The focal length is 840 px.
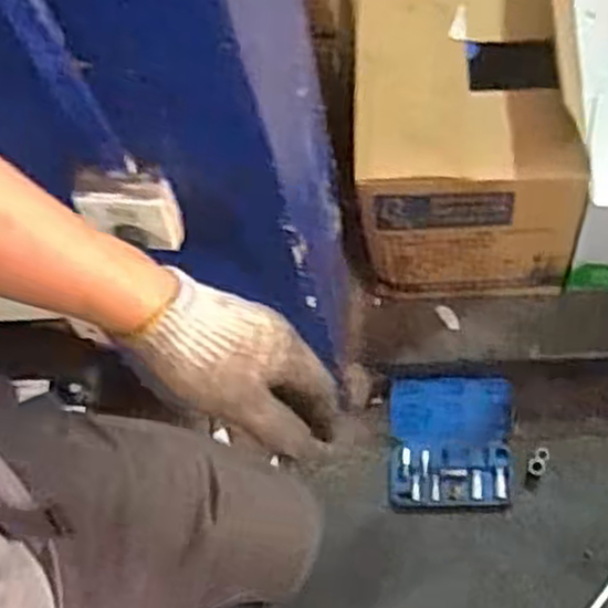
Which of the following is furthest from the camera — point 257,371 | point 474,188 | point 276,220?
point 474,188

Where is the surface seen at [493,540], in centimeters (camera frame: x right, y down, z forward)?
(32.5, 40.5, 139.4)

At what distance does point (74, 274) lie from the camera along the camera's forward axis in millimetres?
505

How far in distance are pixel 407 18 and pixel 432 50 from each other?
0.203ft

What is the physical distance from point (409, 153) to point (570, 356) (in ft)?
1.496

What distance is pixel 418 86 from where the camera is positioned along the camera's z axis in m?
1.280

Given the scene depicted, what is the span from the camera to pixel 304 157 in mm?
1100

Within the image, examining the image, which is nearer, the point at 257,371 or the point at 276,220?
the point at 257,371

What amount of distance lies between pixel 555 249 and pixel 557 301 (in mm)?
117

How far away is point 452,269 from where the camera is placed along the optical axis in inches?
53.72

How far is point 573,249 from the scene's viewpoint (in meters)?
1.311

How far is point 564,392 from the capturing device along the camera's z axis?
1.427m

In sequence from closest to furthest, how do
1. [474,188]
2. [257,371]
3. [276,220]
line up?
1. [257,371]
2. [276,220]
3. [474,188]

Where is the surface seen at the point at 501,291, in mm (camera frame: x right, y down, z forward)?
(329, -23, 1402)

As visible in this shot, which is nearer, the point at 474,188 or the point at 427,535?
the point at 474,188

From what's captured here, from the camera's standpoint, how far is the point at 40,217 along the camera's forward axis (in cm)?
49.5

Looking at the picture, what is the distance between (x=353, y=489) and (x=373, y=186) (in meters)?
0.556

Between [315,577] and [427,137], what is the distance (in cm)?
73.9

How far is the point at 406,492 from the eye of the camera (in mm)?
1440

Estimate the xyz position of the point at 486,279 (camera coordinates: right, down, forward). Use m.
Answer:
(0.300, -0.042, 1.379)

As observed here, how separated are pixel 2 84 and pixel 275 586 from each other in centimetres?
52.0

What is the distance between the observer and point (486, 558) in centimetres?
138.5
